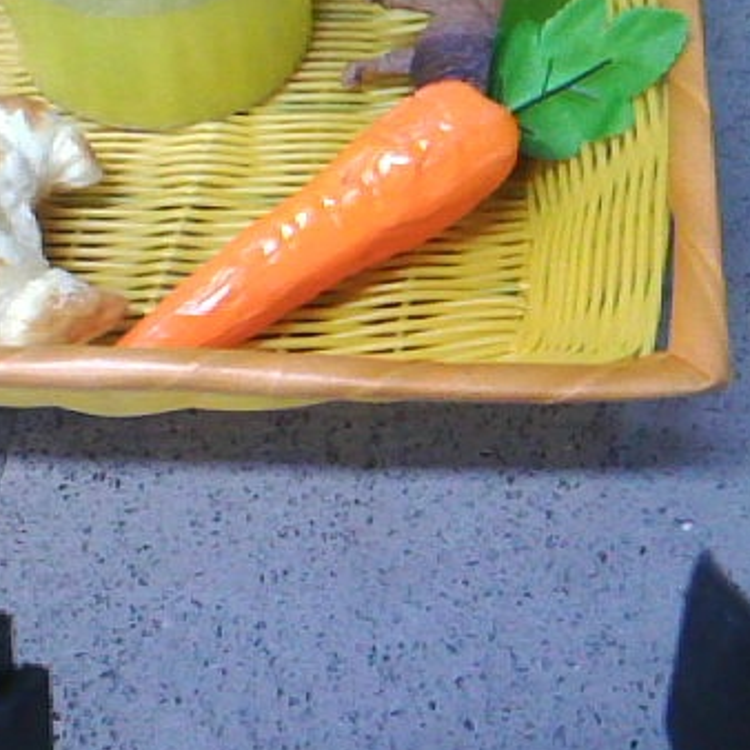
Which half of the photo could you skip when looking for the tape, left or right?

Right.

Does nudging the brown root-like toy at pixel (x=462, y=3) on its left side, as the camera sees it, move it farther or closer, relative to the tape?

Farther.

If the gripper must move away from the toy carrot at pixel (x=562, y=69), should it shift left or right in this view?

Left.

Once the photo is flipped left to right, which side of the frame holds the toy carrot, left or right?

Left.

